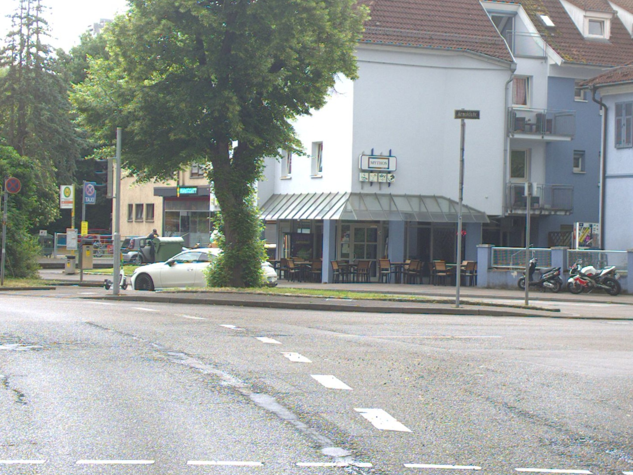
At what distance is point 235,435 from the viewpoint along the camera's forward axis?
36.6 feet

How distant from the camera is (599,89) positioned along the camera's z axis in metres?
54.3

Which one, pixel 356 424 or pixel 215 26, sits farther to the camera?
pixel 215 26

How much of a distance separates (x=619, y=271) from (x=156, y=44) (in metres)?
18.8

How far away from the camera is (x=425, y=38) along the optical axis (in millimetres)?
56715

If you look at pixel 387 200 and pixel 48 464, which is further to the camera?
pixel 387 200

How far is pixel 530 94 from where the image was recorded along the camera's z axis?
59.8 m

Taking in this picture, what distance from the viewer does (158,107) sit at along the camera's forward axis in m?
36.7

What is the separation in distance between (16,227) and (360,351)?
2509cm

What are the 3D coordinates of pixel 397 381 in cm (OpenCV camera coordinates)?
(84, 148, 1580)

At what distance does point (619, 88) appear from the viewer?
175 ft

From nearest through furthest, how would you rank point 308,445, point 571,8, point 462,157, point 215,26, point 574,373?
point 308,445 → point 574,373 → point 215,26 → point 462,157 → point 571,8

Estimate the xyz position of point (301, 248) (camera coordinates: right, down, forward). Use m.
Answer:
(-0.62, 0.44, 62.62)

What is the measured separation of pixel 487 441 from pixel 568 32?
5129 centimetres

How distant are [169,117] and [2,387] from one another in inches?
907

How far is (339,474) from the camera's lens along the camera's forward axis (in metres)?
9.44

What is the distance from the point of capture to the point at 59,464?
9.66 metres

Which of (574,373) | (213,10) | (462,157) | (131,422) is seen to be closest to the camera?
(131,422)

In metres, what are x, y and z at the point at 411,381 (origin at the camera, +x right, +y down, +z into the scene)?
(1.01, 1.50, 15.99)

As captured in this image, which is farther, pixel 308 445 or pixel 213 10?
pixel 213 10

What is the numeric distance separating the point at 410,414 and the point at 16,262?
33030 mm

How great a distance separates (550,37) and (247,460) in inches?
2052

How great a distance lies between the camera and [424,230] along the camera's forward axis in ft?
213
